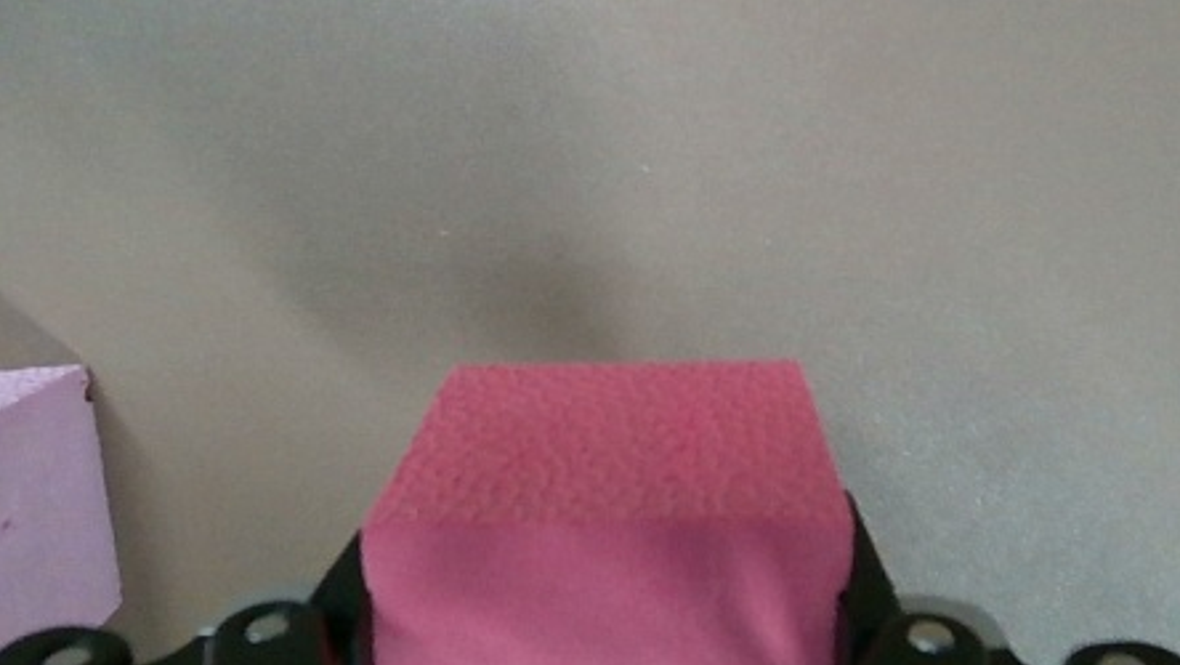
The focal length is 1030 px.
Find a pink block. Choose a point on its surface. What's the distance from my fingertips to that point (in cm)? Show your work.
Where the fingertips would meet: at (621, 568), depth ≈ 16.4 cm
Pink block: at (609, 546), depth ≈ 12.2 cm
Forward = object depth - fingertip depth = 12.2 - 16.4 = -4.2 cm
Right of the fingertips ≈ 0.1 cm
Down from the fingertips ≈ -1.9 cm
Total distance = √(forward² + right² + down²) = √((-4.2)² + 0.1² + (-1.9)²) = 4.6 cm
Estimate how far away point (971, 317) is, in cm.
27.1
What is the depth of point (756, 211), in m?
0.27
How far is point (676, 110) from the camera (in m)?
0.26
